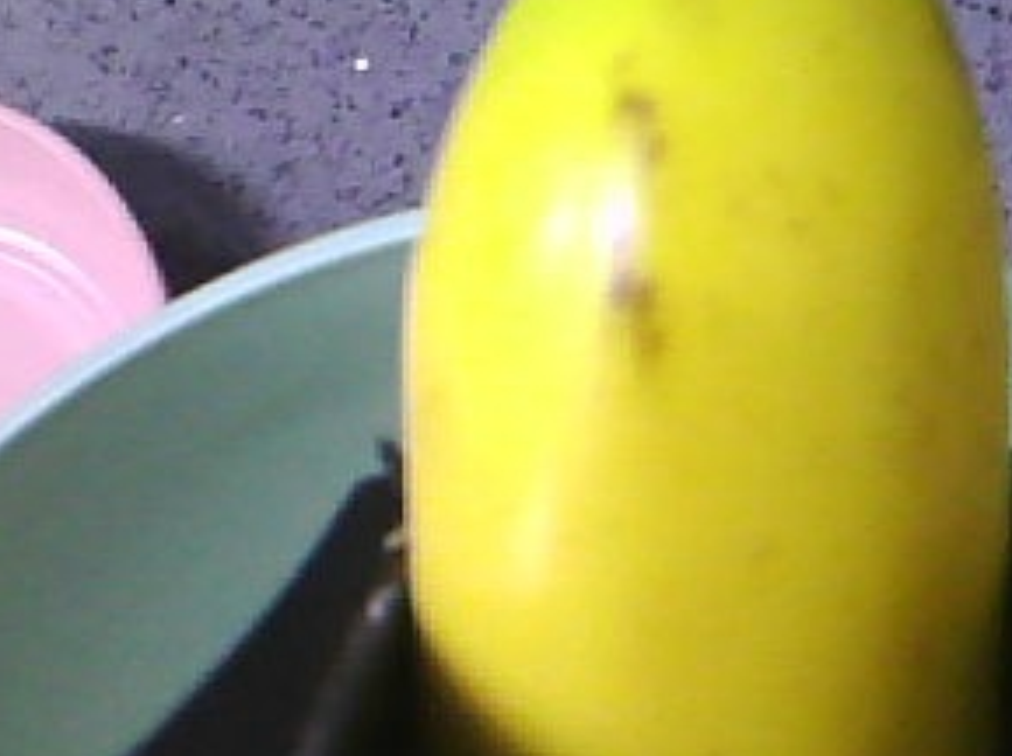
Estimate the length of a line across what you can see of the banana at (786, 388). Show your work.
Real span ≈ 3.4 cm
Opposite edges: (404, 388), (1006, 388)
Apparent span = 1006 - 404 = 602 px
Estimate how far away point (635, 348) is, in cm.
8.8
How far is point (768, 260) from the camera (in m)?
0.088
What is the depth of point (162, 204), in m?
0.325
